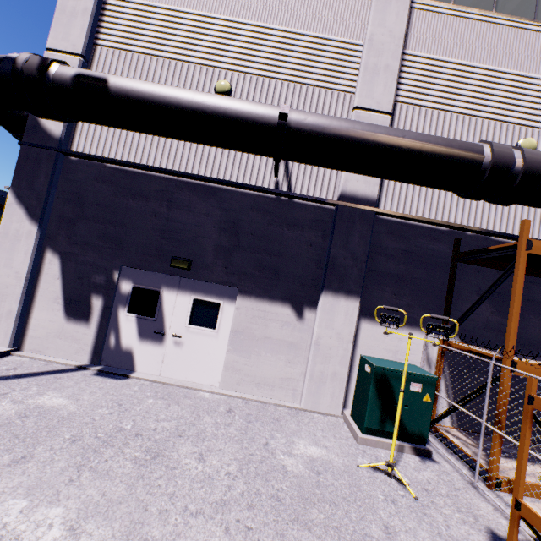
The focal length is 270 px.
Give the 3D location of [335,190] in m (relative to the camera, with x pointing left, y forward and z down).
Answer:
(-1.66, 6.93, -2.05)

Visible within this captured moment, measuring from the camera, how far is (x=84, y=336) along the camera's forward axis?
6.64m

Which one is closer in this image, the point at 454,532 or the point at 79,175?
the point at 454,532

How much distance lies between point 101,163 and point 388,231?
24.6 ft

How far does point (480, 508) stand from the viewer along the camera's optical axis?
13.5 feet

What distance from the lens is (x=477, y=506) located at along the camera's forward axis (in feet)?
13.6

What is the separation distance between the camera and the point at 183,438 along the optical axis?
4465 mm

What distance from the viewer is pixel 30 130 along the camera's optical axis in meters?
6.73

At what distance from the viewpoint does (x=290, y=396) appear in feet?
21.6

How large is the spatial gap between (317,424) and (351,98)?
801 cm

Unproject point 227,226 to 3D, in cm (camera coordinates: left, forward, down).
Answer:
(108, 684, -112)

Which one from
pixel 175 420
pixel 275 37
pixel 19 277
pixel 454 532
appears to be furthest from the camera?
pixel 275 37

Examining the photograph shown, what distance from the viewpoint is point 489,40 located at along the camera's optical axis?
723 cm

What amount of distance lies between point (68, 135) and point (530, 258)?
37.2 ft

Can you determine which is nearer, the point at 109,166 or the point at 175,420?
the point at 175,420

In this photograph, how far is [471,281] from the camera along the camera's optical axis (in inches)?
268

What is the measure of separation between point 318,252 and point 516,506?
515cm

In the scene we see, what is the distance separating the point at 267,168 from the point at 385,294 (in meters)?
4.37

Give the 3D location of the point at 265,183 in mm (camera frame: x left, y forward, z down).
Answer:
(119, 6922, -2239)

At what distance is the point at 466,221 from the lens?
6.91 meters

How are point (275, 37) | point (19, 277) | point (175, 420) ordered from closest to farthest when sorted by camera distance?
1. point (175, 420)
2. point (19, 277)
3. point (275, 37)

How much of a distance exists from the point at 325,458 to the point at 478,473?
2.90 metres

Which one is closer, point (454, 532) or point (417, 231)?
point (454, 532)
